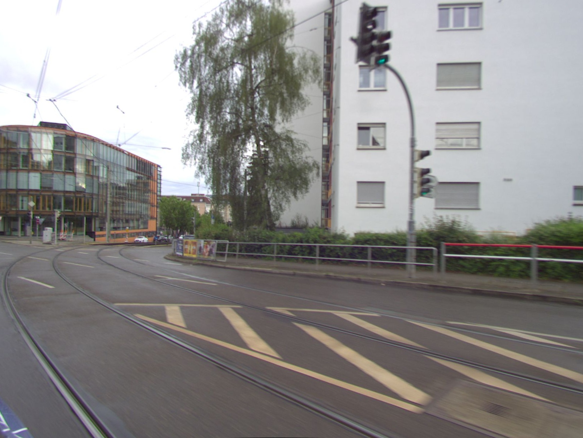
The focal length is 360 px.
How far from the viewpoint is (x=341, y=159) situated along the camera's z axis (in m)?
17.7

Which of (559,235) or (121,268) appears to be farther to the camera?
(121,268)

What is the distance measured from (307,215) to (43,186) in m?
45.0

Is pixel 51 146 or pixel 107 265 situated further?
pixel 51 146

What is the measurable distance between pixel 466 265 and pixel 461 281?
2.63 metres

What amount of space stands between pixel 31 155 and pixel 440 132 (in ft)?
203

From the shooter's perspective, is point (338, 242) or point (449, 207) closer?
point (338, 242)

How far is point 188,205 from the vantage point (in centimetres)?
5124

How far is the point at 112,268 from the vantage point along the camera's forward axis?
1280 cm

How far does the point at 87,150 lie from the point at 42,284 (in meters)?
61.4

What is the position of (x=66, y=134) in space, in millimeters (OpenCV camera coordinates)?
(-36528, -13381, 57848)

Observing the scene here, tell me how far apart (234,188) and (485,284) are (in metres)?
15.0

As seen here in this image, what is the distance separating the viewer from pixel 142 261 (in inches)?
644

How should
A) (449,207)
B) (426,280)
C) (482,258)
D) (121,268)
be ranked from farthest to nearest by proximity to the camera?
(449,207)
(121,268)
(482,258)
(426,280)

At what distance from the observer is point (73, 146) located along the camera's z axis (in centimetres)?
6367

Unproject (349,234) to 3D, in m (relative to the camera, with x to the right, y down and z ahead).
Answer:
(2.40, 0.62, 15.04)

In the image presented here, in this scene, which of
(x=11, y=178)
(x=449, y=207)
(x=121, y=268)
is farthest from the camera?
(x=11, y=178)

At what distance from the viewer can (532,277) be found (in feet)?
33.6

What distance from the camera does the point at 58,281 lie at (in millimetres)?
9312

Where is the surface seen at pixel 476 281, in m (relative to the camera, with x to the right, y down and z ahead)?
(4.78, 1.57, 9.60)

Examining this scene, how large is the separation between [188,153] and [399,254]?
14.2 metres

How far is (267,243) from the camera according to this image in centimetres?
1741

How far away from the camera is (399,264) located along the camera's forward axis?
43.0ft
